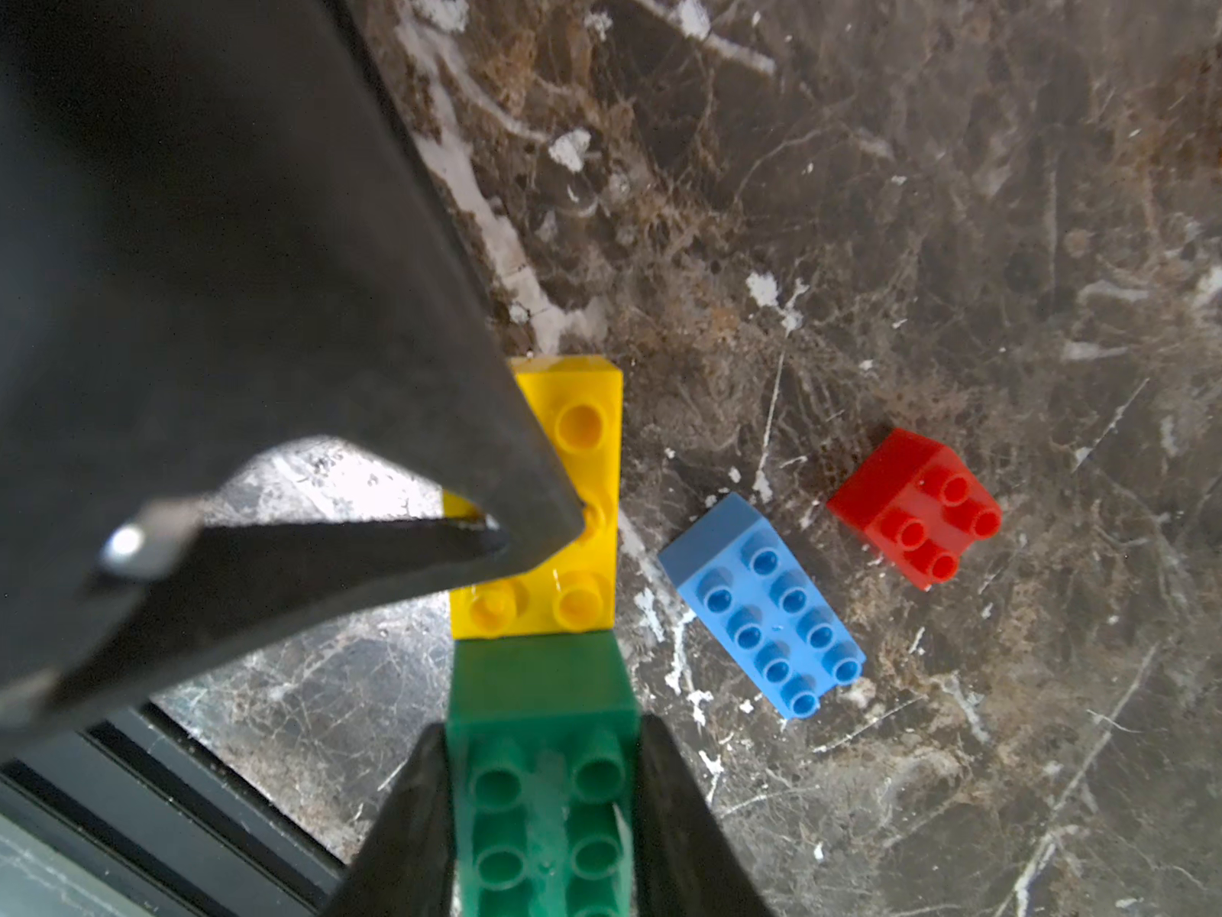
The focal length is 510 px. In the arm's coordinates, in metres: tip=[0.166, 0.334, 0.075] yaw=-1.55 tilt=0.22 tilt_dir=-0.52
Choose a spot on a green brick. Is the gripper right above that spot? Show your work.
Green brick: pixel (542, 792)
Where the gripper would land: (547, 750)
Gap right in the image ≈ -0.002 m
Gap up in the image ≈ 0.002 m
Image right, in the arm's axes = (cos(yaw), sin(yaw)) = (cos(-1.55), sin(-1.55)) = (0.021, -1.000)
Image up, in the arm's axes = (-sin(yaw), cos(yaw)) = (1.000, 0.021)
Move = gap right × image right + gap up × image up = -0.002 × (0.021, -1.000) + 0.002 × (1.000, 0.021) = (0.002, 0.002) m
Goal = tip + move = (0.166, 0.334) + (0.002, 0.002) = (0.168, 0.336) m
Length of the move = √(0.002² + 0.002²) = 0.003 m
Lined up (within 0.02 m)? 0.003 < 0.02, so yes
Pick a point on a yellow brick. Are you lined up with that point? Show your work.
Yellow brick: pixel (587, 429)
Where the gripper would land: (547, 750)
Gap right in the image ≈ 0.007 m
Gap up in the image ≈ 0.056 m
Image right, in the arm's axes = (cos(yaw), sin(yaw)) = (cos(-1.55), sin(-1.55)) = (0.021, -1.000)
Image up, in the arm's axes = (-sin(yaw), cos(yaw)) = (1.000, 0.021)
Move = gap right × image right + gap up × image up = 0.007 × (0.021, -1.000) + 0.056 × (1.000, 0.021) = (0.056, -0.006) m
Goal = tip + move = (0.166, 0.334) + (0.056, -0.006) = (0.222, 0.328) m
Length of the move = √(0.056² + (-0.006)²) = 0.056 m
Lined up (within 0.02 m)? 0.056 ≥ 0.02, so no
